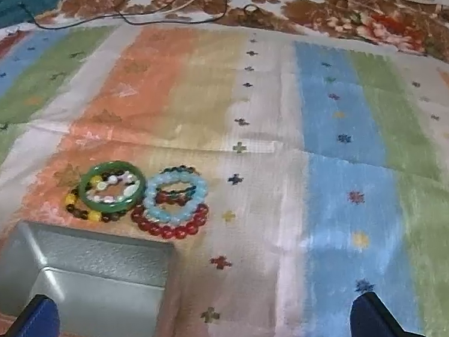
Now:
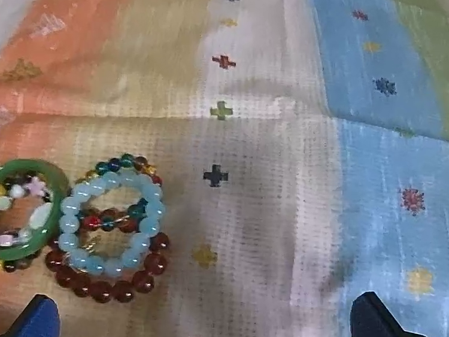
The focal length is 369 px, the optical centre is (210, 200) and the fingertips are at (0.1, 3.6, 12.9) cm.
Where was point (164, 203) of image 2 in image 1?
[205, 189]
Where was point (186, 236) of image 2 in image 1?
[218, 207]
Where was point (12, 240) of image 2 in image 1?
[113, 200]
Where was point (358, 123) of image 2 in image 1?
[322, 155]
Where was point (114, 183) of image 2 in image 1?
[175, 177]
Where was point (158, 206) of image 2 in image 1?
[202, 189]
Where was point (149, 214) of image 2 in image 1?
[198, 192]
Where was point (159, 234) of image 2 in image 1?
[202, 204]
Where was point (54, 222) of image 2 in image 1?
[139, 194]
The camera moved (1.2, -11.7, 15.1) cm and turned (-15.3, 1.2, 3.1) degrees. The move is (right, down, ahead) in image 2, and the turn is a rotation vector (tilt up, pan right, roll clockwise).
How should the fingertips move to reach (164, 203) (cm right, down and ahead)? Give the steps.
Match in image 1: (205, 189)
Lens distortion: small
With the camera's turn undone = (205, 189) rotated by (15.3, -1.2, -3.1) degrees = (193, 88)
Shift in y = 88 − 203 = -115 px
Pixels from centre = 88 − 200 = -112 px
Depth = (focal length × move down − pixels from centre × move ahead) / shift = (369 × (-11.7) − (-112) × 15.1) / (-115) = (-4317.3 − (-1691.2)) / (-115) = -2626.1 / (-115) = 22.8 cm
Right of the camera = (x − centre x) × depth / focal length = (164 − 210) × 22.8 / 369 = -2.8 cm
Down from the camera = (y − centre y) × depth / focal length = (203 − 200) × 22.8 / 369 = 0.2 cm
Offset = (right, down, depth) − fingertips = (-2.8, 0.2, 22.8) − (0.1, 3.6, 12.9) = (-2.9, -3.4, 9.9) cm
Between the fingers? no
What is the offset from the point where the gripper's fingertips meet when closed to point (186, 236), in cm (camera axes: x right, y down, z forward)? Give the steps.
Match in image 1: (218, 207)
Lens distortion: small
With the camera's turn undone = (218, 207) rotated by (15.3, -1.2, -3.1) degrees = (208, 106)
Shift in y = 106 − 236 = -130 px
Pixels from centre = 106 − 200 = -94 px
Depth = (focal length × move down − pixels from centre × move ahead) / shift = (369 × (-11.7) − (-94) × 15.1) / (-130) = (-4317.3 − (-1419.4)) / (-130) = -2897.9 / (-130) = 22.3 cm
Right of the camera = (x − centre x) × depth / focal length = (186 − 210) × 22.3 / 369 = -1.5 cm
Down from the camera = (y − centre y) × depth / focal length = (236 − 200) × 22.3 / 369 = 2.2 cm
Offset = (right, down, depth) − fingertips = (-1.5, 2.2, 22.3) − (0.1, 3.6, 12.9) = (-1.6, -1.4, 9.4) cm
Between the fingers? no
